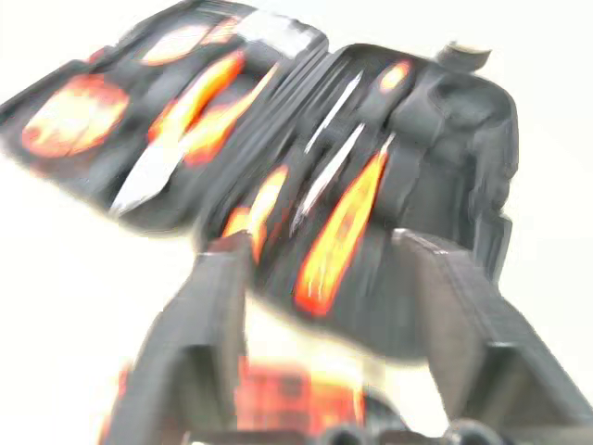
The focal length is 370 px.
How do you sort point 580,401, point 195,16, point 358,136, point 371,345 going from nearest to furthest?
point 580,401 → point 371,345 → point 358,136 → point 195,16

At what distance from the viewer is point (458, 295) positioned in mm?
73

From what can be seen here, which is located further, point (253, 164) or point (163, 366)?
point (253, 164)

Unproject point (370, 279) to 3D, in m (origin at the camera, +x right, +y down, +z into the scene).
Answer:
(0.037, 0.027, 0.182)

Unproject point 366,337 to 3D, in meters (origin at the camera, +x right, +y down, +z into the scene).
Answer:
(0.033, 0.052, 0.170)

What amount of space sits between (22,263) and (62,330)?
47 millimetres

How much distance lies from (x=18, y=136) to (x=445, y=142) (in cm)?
27.3

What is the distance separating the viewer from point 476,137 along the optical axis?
248mm

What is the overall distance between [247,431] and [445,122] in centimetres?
24.6

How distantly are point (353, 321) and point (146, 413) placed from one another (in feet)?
0.374

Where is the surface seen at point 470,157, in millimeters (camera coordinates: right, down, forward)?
(114, -45, 238)

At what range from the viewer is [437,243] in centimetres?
9.8

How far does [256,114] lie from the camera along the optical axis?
0.769ft

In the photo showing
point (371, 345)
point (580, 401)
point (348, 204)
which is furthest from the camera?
point (348, 204)

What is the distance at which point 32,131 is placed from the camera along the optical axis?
0.743 ft

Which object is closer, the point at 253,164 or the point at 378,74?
the point at 253,164

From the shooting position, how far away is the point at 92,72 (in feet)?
0.843

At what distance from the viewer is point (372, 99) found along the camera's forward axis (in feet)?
0.840

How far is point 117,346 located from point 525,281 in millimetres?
217

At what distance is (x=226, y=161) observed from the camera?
20.8 cm

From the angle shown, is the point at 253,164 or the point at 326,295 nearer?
the point at 326,295

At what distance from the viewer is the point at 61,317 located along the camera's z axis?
6.78 inches

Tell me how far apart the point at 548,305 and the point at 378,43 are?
0.273 m
